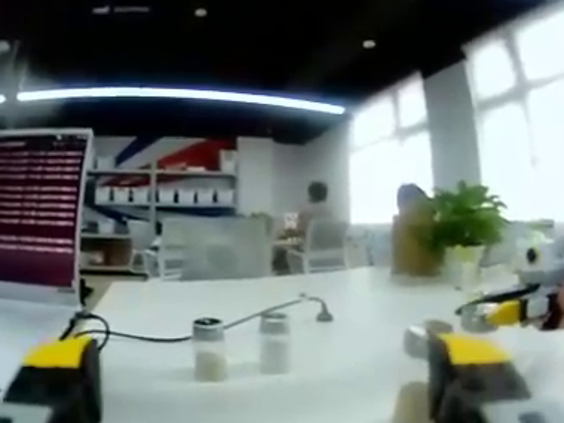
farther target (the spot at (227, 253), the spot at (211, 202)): spot at (211, 202)
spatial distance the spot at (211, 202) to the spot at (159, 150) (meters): 1.32
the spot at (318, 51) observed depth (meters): 2.86
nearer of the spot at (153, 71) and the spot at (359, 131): spot at (153, 71)
